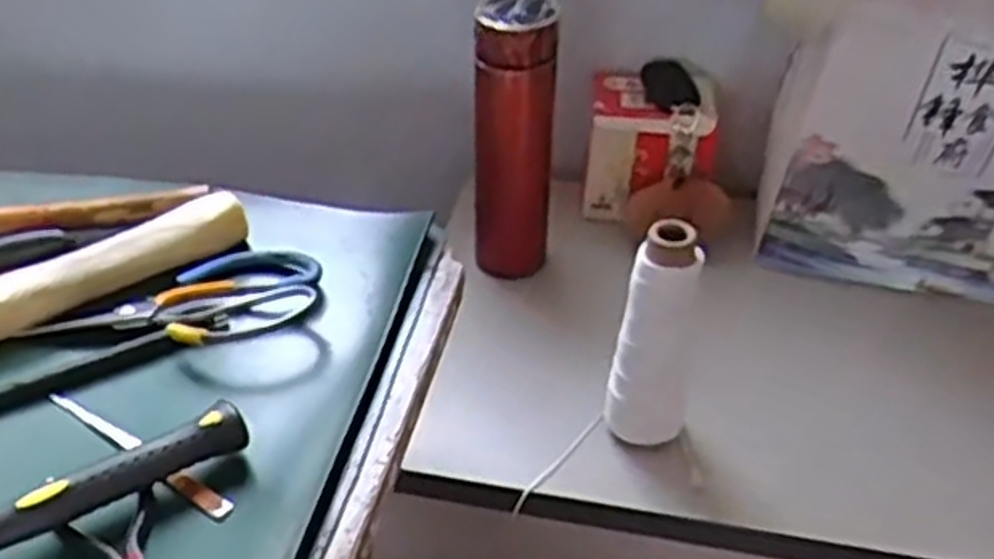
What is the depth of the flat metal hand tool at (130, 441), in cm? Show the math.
Edge pixels: (52, 394), (229, 516)
Real size across the line of sight ≈ 11.7 cm
Apparent size = √((229 − 52)² + (516 − 394)²) = 215 px
Focal length ≈ 1020 px
Distance = focal length × real size / apparent size = 1020 × 11.7 / 215 = 55.5 cm
